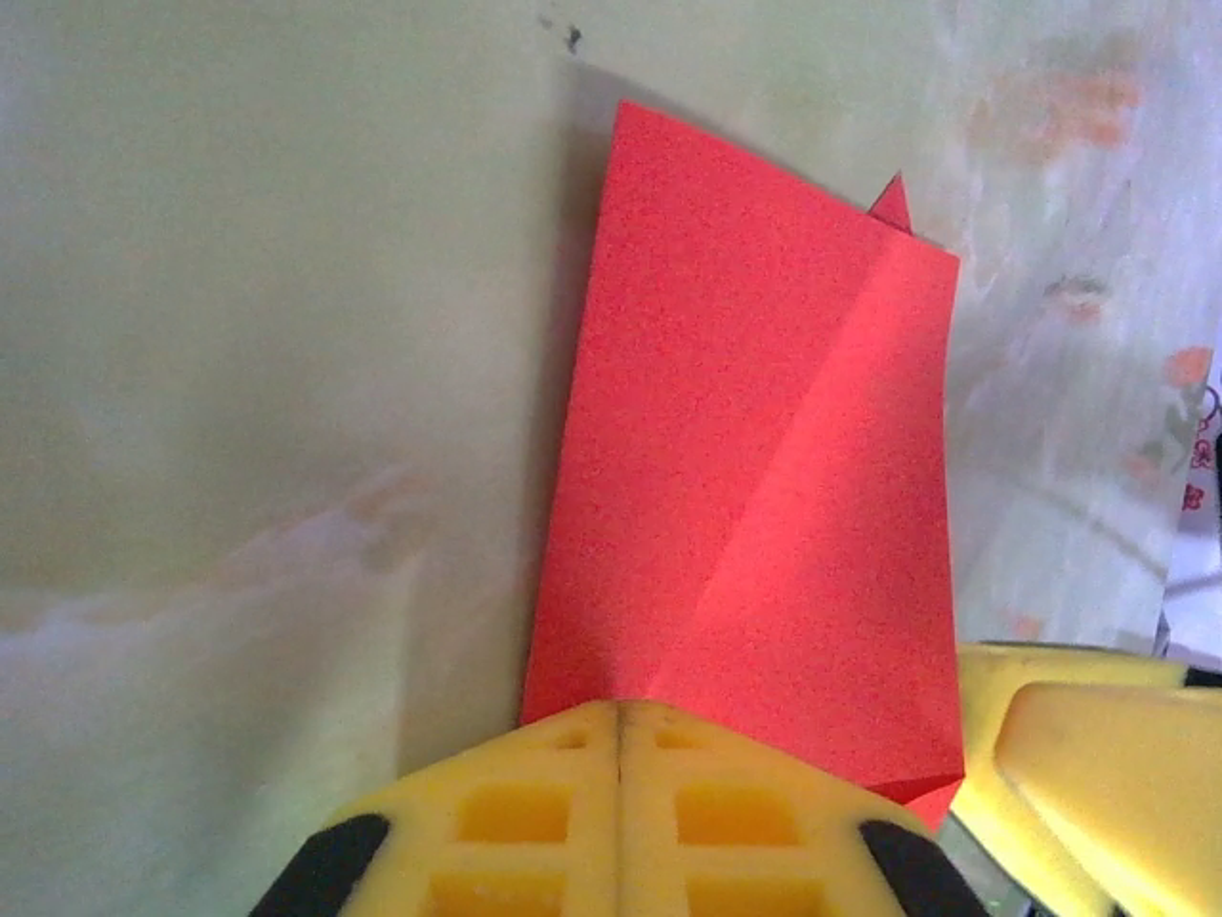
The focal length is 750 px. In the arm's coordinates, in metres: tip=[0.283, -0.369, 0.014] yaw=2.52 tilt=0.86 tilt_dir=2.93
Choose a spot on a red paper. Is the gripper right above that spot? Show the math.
Red paper: pixel (749, 554)
Going straight down, the gripper lands at: (619, 692)
Gap right in the image ≈ 0.022 m
Gap up in the image ≈ 0.014 m
Image right, in the arm's axes = (cos(yaw), sin(yaw)) = (cos(2.52), sin(2.52)) = (-0.813, 0.582)
Image up, in the arm's axes = (-sin(yaw), cos(yaw)) = (-0.582, -0.813)
Move = gap right · image right + gap up · image up = 0.022 · (-0.813, 0.582) + 0.014 · (-0.582, -0.813) = (-0.026, 0.001) m
Goal = tip + move = (0.283, -0.369) + (-0.026, 0.001) = (0.257, -0.368) m
Length of the move = √((-0.026)² + 0.001²) = 0.026 m
Lined up (within 0.02 m)? 0.026 ≥ 0.02, so no
